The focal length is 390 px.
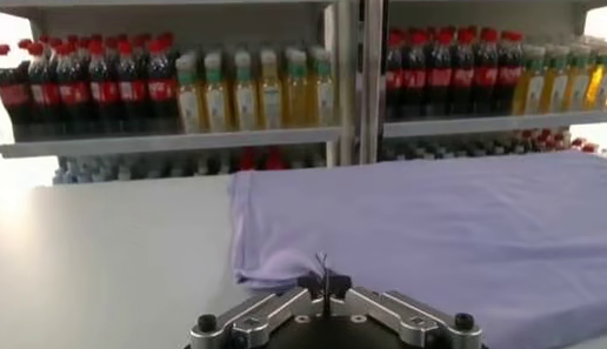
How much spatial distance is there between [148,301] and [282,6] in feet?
3.904

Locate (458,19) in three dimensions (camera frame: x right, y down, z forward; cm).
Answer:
(54.1, -54.2, 137.6)

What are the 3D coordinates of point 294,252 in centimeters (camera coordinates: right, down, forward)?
(-0.8, 7.1, 35.2)

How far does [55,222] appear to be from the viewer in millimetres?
410

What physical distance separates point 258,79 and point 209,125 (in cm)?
17.7

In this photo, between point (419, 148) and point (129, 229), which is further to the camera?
point (419, 148)

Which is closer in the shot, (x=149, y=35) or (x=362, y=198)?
(x=362, y=198)

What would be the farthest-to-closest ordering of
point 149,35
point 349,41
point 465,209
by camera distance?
point 149,35 > point 349,41 > point 465,209

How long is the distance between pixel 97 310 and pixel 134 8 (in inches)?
46.56

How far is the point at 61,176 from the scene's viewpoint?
3.794ft

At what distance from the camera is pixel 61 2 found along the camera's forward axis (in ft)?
2.949

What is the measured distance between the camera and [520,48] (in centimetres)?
109.1

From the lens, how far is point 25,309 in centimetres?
28.3

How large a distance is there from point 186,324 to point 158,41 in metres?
0.880

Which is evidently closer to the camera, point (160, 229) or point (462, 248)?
point (462, 248)

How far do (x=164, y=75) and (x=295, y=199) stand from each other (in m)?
0.681

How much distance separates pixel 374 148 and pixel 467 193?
53.5 cm

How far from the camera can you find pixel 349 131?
103.0 centimetres

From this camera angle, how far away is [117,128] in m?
1.005

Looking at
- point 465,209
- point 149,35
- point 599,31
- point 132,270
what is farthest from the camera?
point 599,31

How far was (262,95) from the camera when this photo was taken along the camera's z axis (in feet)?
3.378

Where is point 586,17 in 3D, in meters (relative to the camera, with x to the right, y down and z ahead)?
(1.029, -0.572, 1.432)

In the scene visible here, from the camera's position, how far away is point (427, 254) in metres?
0.346
